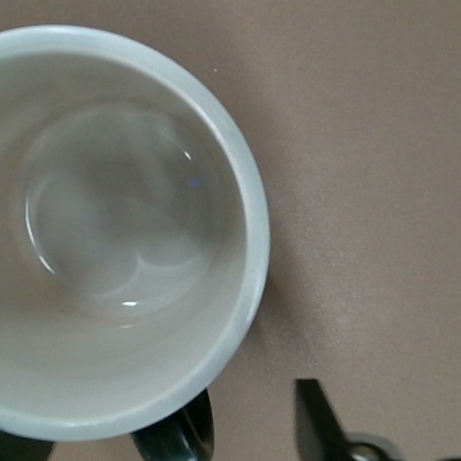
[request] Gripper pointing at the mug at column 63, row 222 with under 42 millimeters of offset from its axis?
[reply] no
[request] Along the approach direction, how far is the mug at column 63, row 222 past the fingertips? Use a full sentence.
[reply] The approach depth from the fingertips to the mug at column 63, row 222 is about 3.9 centimeters.
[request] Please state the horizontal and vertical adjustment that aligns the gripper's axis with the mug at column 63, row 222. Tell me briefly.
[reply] Shift 4.5 centimeters left and 5.2 centimeters up.
